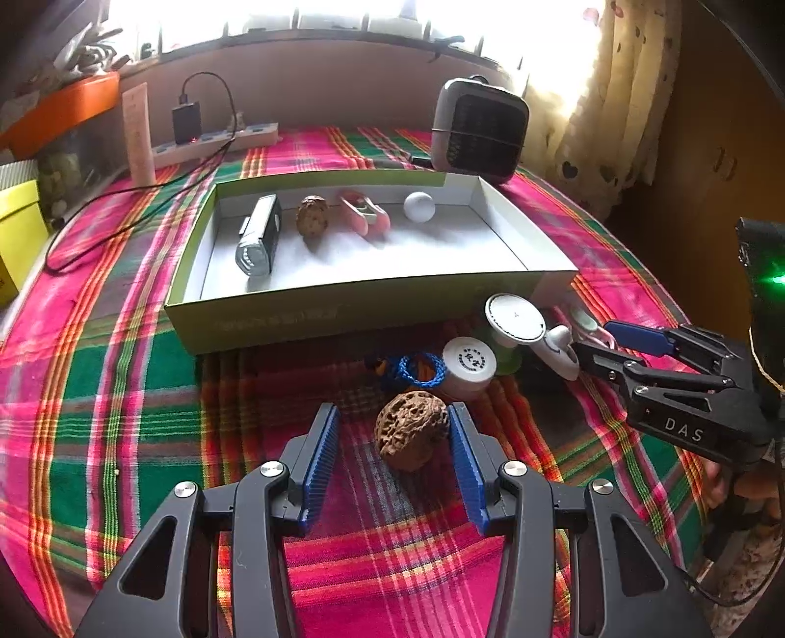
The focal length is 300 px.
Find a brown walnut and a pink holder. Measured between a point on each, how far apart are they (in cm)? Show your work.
Brown walnut: at (412, 432), depth ≈ 10.5 cm
Pink holder: at (365, 210), depth ≈ 22.1 cm
Offset in the image plane ≈ 13.4 cm
Depth offset = 22.1 − 10.5 = 11.6 cm
Distance = √(offset in the image plane² + depth offset²) = √(13.4² + 11.6²) = 17.7 cm
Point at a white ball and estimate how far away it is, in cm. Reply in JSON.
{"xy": [420, 206], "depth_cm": 23.0}
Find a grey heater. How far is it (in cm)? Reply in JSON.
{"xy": [478, 130], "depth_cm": 29.0}
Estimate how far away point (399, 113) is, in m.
0.528
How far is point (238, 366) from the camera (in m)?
0.137
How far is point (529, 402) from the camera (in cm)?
14.7
